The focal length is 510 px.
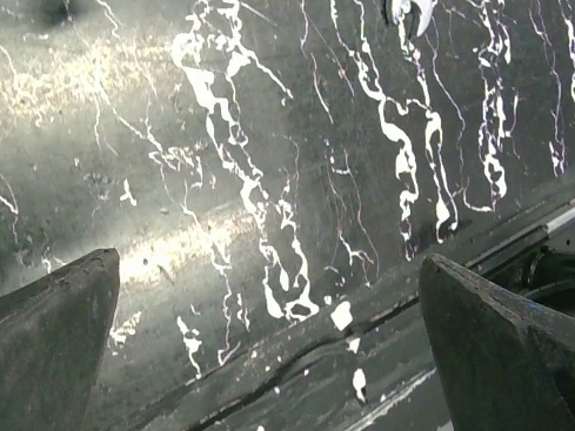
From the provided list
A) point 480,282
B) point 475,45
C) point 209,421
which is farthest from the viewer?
point 475,45

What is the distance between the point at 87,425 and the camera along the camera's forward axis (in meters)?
0.31

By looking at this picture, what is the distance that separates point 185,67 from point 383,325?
10.10 inches

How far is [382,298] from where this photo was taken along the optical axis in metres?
0.42

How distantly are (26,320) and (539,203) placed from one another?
0.52 m

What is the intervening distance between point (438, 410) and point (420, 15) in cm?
33.9

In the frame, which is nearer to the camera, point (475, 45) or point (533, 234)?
point (475, 45)

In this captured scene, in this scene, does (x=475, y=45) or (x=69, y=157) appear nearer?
(x=69, y=157)

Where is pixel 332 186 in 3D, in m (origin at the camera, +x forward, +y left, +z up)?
(0.385, -0.033, 0.022)

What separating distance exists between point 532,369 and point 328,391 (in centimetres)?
33.0

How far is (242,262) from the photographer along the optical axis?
35.2 centimetres

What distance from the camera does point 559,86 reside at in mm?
520

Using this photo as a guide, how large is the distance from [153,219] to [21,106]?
0.324 ft

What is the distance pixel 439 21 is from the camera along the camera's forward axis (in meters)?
0.43

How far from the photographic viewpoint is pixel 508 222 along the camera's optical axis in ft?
1.62

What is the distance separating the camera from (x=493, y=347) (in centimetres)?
10.3

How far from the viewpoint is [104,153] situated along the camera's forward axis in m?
0.30

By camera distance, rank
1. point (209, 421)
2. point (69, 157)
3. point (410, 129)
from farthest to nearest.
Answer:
point (410, 129)
point (209, 421)
point (69, 157)

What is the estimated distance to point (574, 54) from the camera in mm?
531

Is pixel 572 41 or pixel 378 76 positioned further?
pixel 572 41

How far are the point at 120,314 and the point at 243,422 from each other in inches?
4.85

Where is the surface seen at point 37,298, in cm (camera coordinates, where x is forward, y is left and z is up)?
(10.4, 5.2, -1.7)

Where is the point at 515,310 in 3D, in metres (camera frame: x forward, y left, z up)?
(0.100, -0.044, -0.019)
